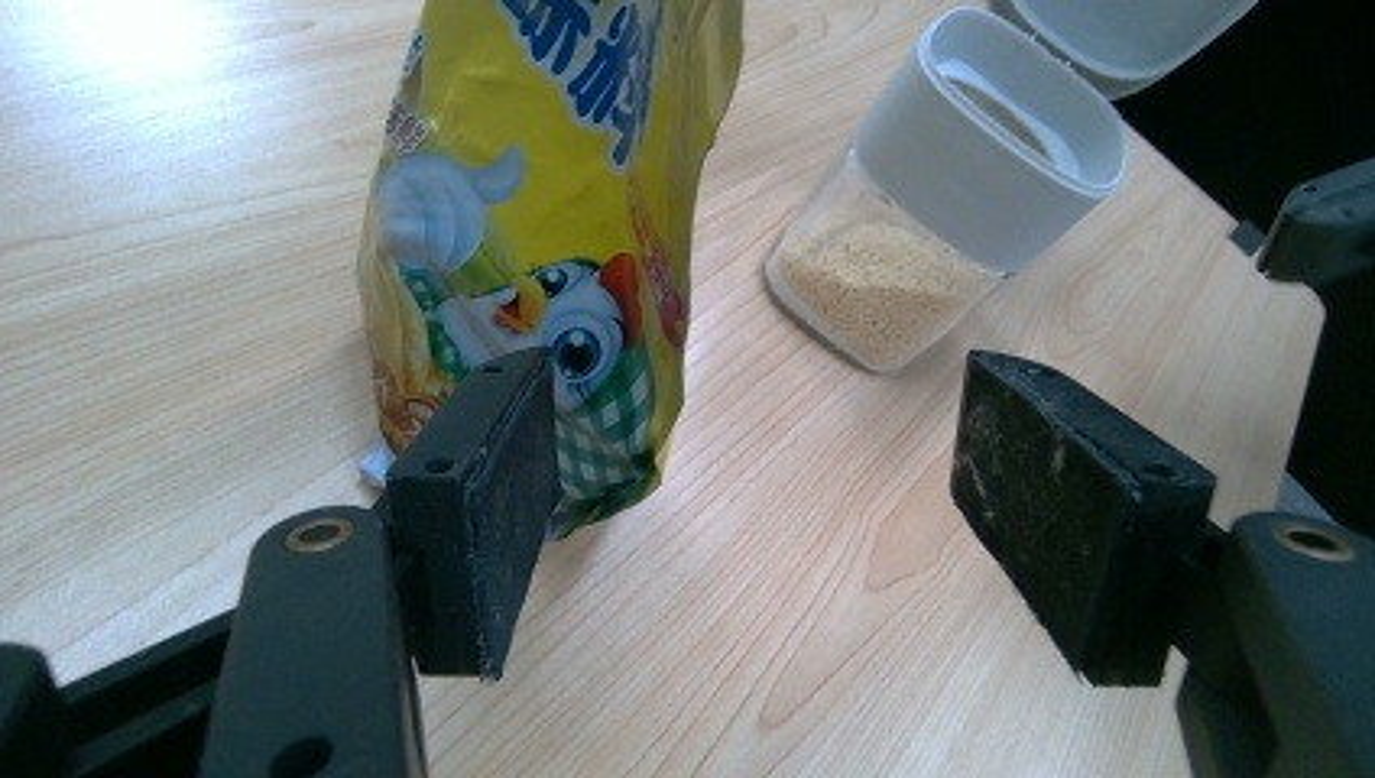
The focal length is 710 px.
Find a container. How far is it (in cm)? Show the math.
Location: (980, 160)
Endpoints: (898, 67), (1091, 210)
Apparent size = sqrt((1091 - 898)^2 + (210 - 67)^2) = 240 px
Physical size: about 7.0 cm
Distance from the camera = focal length * physical size / apparent size = 710 * 7.0 / 240 = 20.7 cm
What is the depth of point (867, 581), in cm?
22.6
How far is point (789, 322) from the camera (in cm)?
27.5
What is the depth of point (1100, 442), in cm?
7.6
